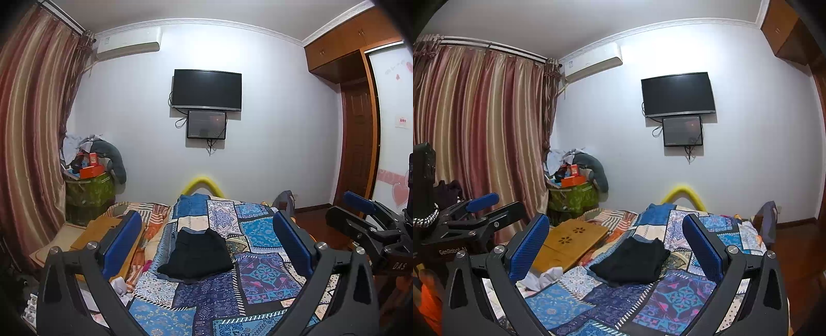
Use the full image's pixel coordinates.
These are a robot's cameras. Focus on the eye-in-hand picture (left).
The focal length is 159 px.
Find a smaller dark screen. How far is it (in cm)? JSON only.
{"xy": [207, 124], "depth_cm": 157.6}
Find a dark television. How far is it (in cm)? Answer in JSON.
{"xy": [207, 89], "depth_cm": 150.0}
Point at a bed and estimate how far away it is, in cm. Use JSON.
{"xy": [261, 227], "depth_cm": 75.7}
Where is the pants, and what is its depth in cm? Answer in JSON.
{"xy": [197, 256], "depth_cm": 51.1}
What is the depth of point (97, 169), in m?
1.255
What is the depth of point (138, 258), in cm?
59.4
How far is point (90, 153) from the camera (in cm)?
123.0
